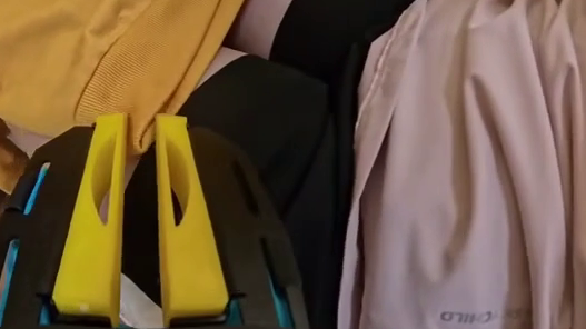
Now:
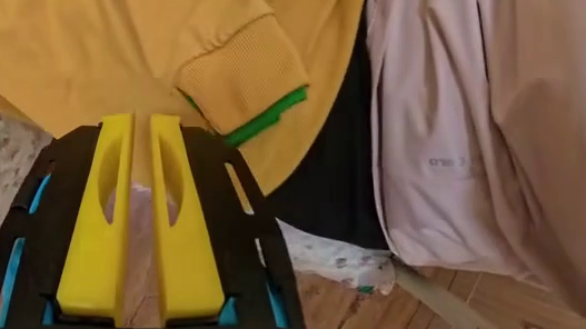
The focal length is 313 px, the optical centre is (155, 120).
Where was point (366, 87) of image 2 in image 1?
[349, 189]
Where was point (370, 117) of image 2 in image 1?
[350, 234]
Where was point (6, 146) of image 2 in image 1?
out of view
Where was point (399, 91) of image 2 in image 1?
[399, 201]
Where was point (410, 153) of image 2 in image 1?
[404, 296]
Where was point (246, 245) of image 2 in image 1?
on the gripper
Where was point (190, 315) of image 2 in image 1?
on the gripper
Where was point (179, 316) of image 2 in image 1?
on the gripper
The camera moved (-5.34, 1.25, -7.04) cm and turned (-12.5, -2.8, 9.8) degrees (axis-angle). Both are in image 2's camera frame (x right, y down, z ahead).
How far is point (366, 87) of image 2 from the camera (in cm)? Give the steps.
In image 1: (349, 189)
Lens distortion: too large to triangulate
Depth by eye: about 21.5 cm
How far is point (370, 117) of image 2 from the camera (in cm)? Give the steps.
In image 1: (350, 234)
Lens distortion: too large to triangulate
Depth by eye: about 21.2 cm
